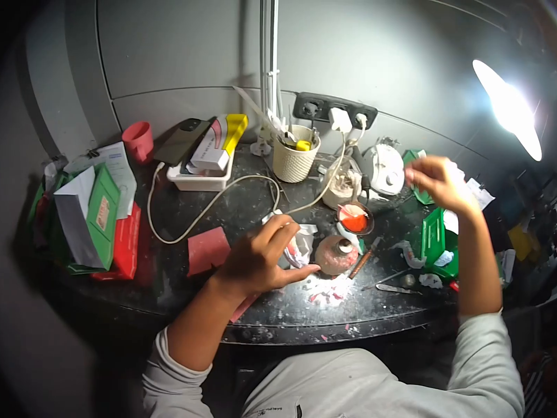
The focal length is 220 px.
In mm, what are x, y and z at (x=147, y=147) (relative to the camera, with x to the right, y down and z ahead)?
(-327, -156, 444)

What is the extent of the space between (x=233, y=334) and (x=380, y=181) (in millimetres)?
496

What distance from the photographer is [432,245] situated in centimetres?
42.6

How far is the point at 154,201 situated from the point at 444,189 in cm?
65.6

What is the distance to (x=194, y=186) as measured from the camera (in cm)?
45.2

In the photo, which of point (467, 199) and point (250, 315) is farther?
point (250, 315)

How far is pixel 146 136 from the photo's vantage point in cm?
43.1

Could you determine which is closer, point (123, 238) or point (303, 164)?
point (123, 238)

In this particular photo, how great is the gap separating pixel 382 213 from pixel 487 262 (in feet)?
0.994

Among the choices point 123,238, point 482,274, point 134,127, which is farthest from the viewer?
point 134,127

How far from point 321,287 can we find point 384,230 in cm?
22.5

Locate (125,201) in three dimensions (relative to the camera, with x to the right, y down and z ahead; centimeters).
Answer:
(-29.0, -1.8, 33.0)

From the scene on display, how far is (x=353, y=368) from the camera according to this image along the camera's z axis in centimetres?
30.1

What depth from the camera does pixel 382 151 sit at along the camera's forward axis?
1.721ft

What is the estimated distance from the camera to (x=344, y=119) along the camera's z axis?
475mm

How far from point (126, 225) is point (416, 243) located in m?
0.678

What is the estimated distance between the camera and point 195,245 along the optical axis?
397 millimetres

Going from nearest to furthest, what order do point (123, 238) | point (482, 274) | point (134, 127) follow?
point (482, 274) < point (123, 238) < point (134, 127)

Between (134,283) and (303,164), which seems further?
(303,164)

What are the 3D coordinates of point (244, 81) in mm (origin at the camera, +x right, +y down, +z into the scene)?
(-86, -298, 434)

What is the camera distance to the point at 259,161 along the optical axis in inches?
21.18

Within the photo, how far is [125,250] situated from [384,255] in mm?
551

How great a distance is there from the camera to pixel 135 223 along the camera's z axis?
388mm
